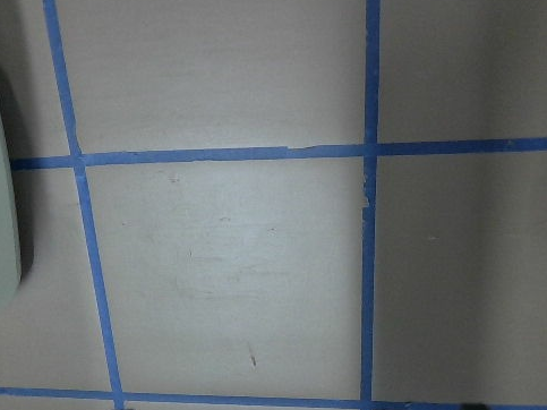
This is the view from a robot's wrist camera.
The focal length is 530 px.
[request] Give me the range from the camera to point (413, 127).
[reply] About 40.2 cm from the camera.
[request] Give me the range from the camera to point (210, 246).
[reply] About 44.7 cm from the camera.
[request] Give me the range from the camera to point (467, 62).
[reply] About 38.6 cm from the camera.
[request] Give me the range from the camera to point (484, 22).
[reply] About 37.7 cm from the camera.
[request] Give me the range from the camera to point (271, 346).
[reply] About 47.1 cm from the camera.
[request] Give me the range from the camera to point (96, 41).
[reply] About 40.5 cm from the camera.
